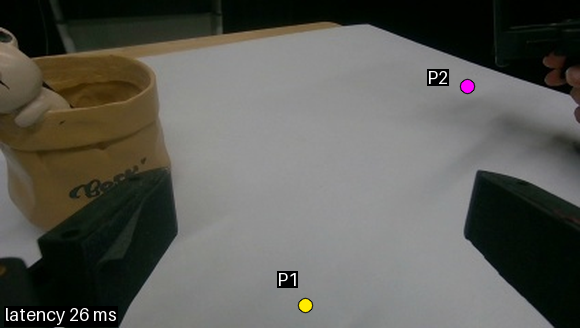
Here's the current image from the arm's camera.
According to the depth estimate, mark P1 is 0.15 meters from the camera.
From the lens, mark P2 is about 0.41 meters away.
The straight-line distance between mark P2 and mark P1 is 0.40 meters.
